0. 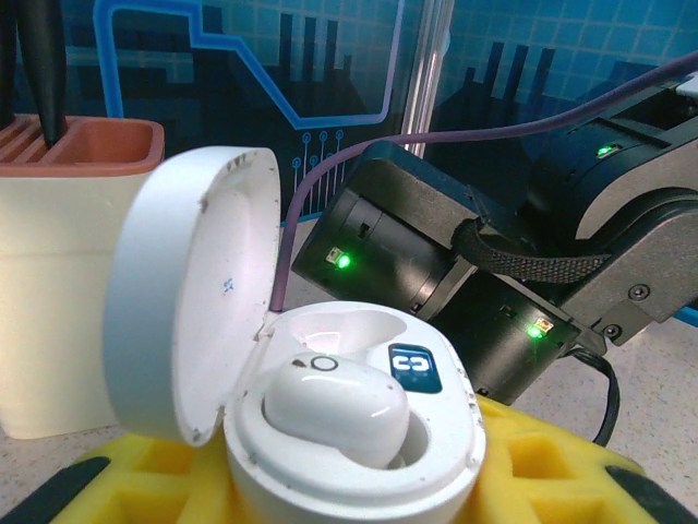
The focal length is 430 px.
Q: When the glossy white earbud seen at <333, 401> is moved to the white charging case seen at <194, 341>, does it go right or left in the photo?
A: left
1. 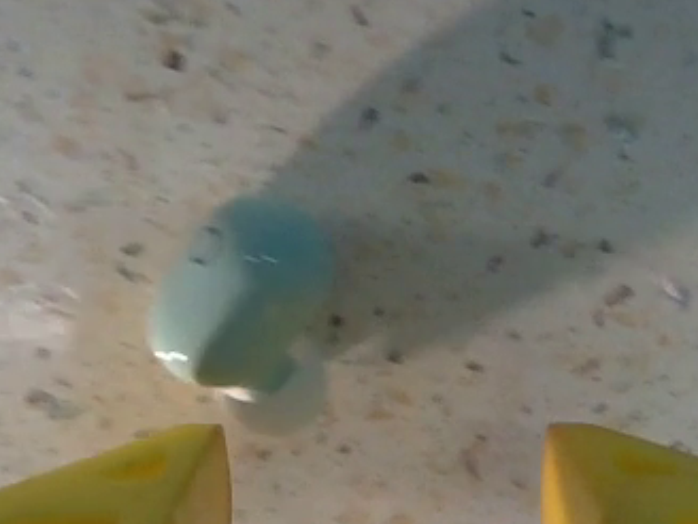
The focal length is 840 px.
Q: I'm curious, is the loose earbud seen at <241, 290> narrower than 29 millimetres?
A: Yes
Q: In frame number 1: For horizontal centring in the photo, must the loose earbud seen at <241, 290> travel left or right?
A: right
